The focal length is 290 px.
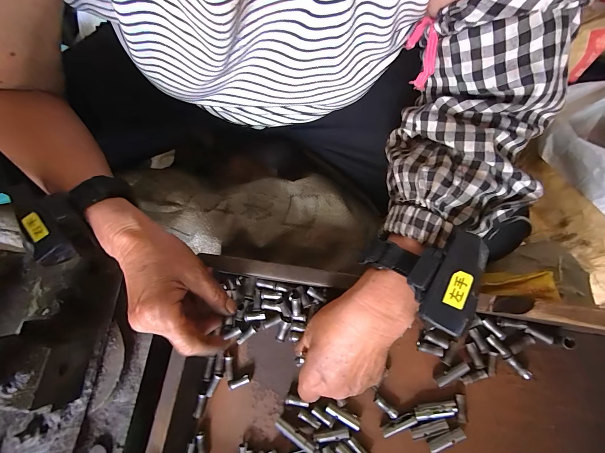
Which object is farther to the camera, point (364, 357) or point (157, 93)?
point (157, 93)

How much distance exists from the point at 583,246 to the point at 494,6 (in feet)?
1.481

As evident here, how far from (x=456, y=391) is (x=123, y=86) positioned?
663 mm

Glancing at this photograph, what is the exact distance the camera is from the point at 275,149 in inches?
23.73

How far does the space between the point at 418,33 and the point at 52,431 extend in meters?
0.513

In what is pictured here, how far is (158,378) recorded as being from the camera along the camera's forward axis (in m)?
0.333

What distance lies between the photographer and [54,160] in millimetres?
273

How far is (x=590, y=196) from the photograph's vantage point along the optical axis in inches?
17.51

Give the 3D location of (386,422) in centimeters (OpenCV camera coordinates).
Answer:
(8.6, 20.2, 30.0)

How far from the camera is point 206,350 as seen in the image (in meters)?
0.252

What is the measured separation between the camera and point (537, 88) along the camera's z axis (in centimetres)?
20.7

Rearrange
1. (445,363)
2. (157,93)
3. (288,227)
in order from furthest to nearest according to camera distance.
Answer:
(157,93) → (288,227) → (445,363)

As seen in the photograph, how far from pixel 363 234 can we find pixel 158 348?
274mm

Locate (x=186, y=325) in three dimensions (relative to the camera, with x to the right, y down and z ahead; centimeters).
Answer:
(-9.6, 8.2, 24.2)

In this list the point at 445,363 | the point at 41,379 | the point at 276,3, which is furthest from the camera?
the point at 445,363

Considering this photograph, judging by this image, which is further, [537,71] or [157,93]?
[157,93]

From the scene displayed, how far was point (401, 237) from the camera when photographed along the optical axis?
24.7 centimetres

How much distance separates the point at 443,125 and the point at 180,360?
0.331 metres

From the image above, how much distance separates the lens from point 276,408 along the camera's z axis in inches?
12.61

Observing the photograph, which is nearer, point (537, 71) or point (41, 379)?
point (537, 71)

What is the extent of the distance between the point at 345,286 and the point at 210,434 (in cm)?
22.6

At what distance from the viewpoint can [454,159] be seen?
0.245 meters

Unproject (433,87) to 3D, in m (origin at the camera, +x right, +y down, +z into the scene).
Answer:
(0.117, -0.124, 0.260)
